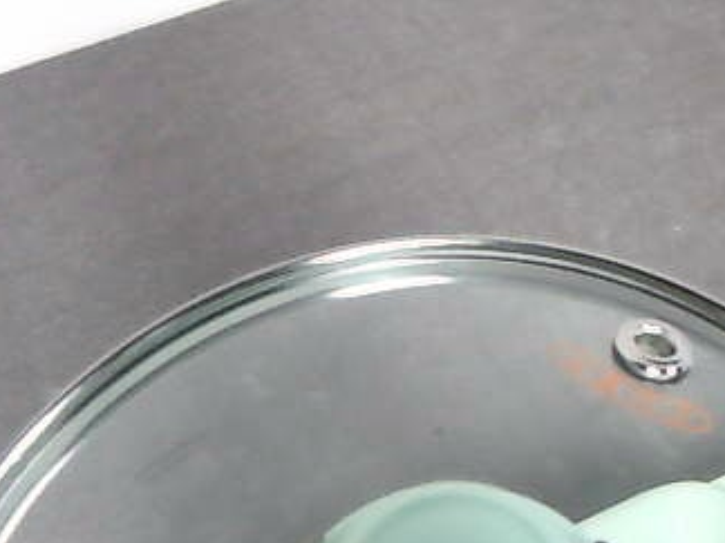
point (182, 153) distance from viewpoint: 52.6 cm
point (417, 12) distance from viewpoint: 57.4 cm
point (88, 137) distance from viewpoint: 53.6 cm
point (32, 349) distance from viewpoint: 46.6 cm
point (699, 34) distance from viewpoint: 54.9 cm
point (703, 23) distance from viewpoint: 55.3 cm
